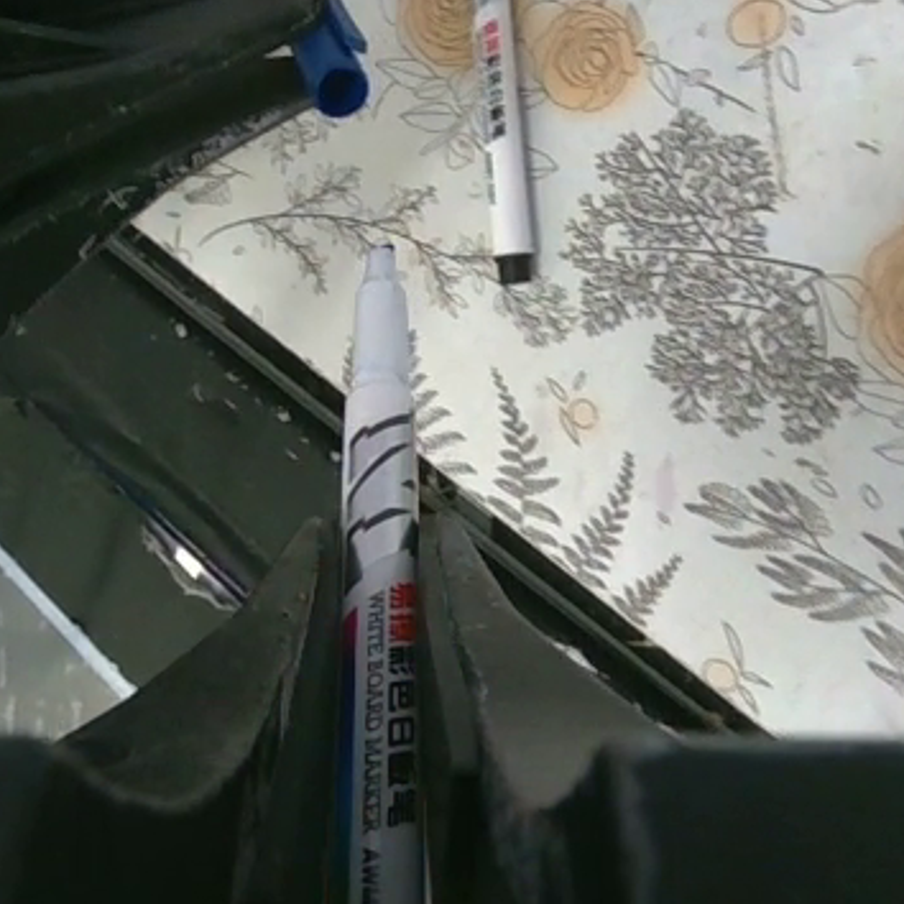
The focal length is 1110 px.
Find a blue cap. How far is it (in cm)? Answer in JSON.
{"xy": [325, 49], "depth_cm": 21.1}
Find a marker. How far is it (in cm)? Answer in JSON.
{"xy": [514, 251], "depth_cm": 28.2}
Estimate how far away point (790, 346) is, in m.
0.255
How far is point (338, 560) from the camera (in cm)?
13.0
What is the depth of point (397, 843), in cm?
10.4
